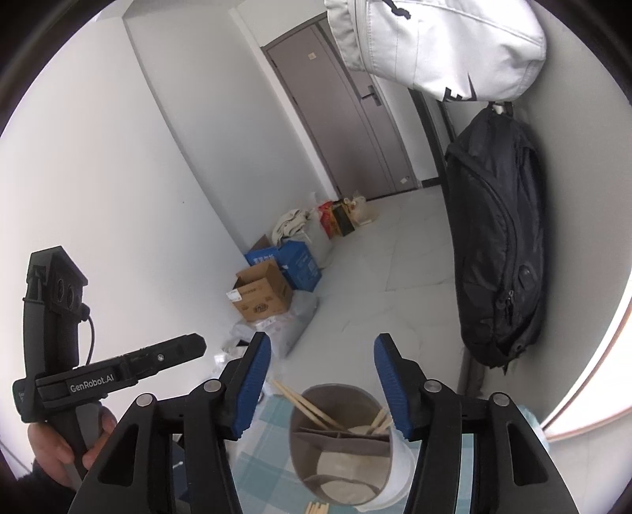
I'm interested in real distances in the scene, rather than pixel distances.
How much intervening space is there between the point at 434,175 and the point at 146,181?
2261 mm

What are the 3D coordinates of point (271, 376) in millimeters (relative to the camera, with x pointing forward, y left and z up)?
(1051, 238, -475)

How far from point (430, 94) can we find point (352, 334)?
99.1 centimetres

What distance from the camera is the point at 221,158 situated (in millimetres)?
1319

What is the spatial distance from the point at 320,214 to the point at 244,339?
110.3 cm

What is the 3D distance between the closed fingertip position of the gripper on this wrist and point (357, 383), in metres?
0.83

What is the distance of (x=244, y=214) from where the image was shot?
4.830 ft

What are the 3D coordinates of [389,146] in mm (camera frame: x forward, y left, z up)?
(2006, -620, 1193)

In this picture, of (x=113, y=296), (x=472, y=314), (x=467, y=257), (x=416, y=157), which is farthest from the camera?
(x=416, y=157)

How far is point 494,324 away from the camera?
0.32 metres

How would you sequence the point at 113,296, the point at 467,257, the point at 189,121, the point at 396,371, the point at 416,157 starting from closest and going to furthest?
the point at 396,371 < the point at 467,257 < the point at 113,296 < the point at 189,121 < the point at 416,157

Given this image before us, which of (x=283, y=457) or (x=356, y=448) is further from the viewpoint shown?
(x=283, y=457)

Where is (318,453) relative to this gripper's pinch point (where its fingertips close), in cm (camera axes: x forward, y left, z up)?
(10.1, 0.7, -17.3)

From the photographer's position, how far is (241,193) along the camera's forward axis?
145.5 cm

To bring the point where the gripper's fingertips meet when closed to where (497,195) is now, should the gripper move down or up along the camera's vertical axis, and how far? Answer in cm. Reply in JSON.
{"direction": "up", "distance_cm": 12.9}

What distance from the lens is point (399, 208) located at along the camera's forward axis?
1.93m

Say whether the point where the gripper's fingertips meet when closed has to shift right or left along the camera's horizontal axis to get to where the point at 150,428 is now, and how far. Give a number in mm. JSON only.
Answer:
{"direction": "left", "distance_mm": 57}

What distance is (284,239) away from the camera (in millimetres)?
1490

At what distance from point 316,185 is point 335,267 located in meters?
1.10

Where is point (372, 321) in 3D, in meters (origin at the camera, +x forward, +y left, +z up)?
(1.083, -0.226, -0.215)

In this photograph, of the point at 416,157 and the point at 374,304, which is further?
the point at 416,157

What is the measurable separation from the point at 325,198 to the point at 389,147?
2.748 feet

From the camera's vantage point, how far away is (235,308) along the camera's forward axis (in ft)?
4.21

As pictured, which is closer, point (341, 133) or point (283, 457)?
point (283, 457)

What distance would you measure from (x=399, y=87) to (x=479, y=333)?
2.14m

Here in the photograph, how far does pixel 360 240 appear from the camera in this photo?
176.2 cm

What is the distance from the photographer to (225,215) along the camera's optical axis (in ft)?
4.37
